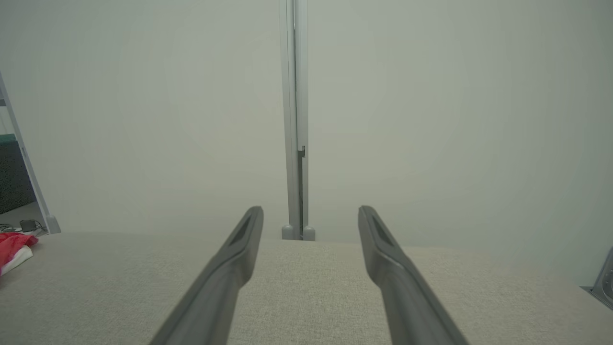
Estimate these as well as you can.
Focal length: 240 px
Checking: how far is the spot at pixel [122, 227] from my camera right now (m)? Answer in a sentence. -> Looking through the camera, the spot at pixel [122, 227] is about 0.851 m away.
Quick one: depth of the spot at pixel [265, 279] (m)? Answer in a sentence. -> Relative to the camera, the spot at pixel [265, 279] sits at a depth of 0.332 m.
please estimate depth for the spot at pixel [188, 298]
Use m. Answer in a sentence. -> The distance between the camera and the spot at pixel [188, 298] comes out to 0.063 m.
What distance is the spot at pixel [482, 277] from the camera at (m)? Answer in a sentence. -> The spot at pixel [482, 277] has a depth from the camera of 0.346 m.
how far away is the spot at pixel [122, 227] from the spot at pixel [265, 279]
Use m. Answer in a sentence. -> The distance from the spot at pixel [265, 279] to the spot at pixel [122, 227] is 0.803 m.
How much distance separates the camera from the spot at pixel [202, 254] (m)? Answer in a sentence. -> Looking through the camera, the spot at pixel [202, 254] is about 0.401 m away.
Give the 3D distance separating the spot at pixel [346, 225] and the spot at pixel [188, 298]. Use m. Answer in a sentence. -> The spot at pixel [346, 225] and the spot at pixel [188, 298] are 0.705 m apart.
